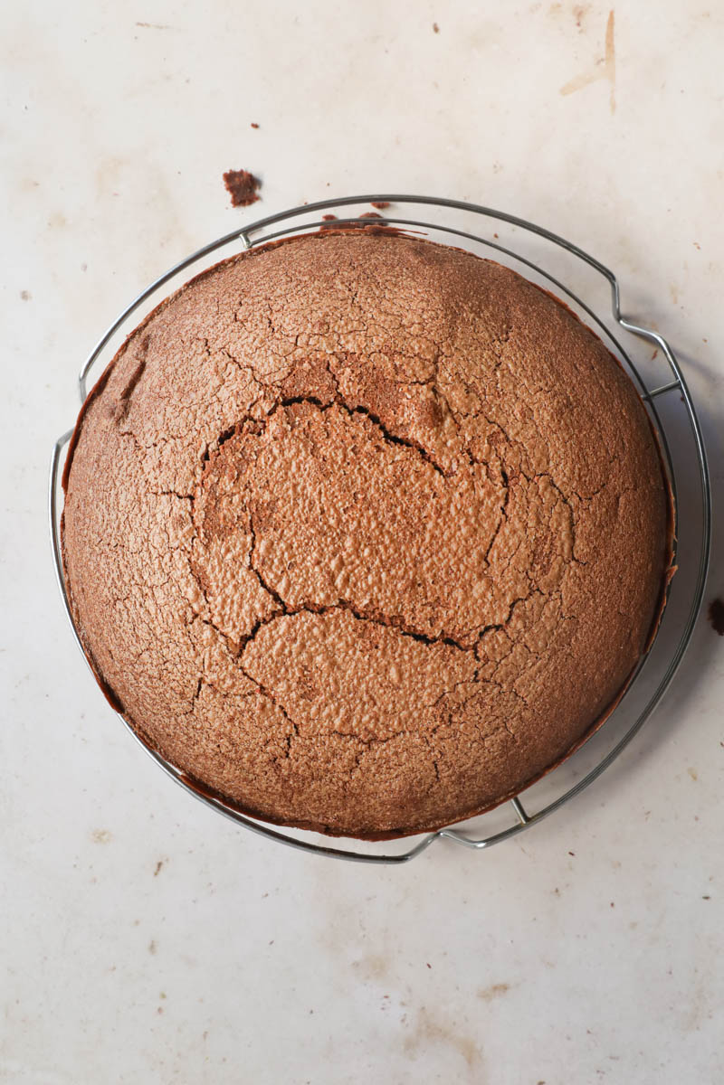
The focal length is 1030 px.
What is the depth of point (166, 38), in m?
0.488
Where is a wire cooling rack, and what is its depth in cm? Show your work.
Position in the image: (657, 400)
Endpoints: (418, 200), (570, 797)
Apparent span = √((570 - 418)² + (797 - 200)²) = 616 px
Actual span ≈ 27.5 cm
Depth = focal length × actual span / apparent span = 1030 × 27.5 / 616 = 46.0 cm
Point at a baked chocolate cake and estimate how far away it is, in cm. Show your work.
Position in the image: (363, 532)
Endpoints: (76, 428), (649, 631)
Apparent span = √((649 - 76)² + (631 - 428)²) = 608 px
Actual span ≈ 20.2 cm
Depth = focal length × actual span / apparent span = 1030 × 20.2 / 608 = 34.2 cm
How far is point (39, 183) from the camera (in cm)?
49.5
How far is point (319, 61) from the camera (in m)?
0.481
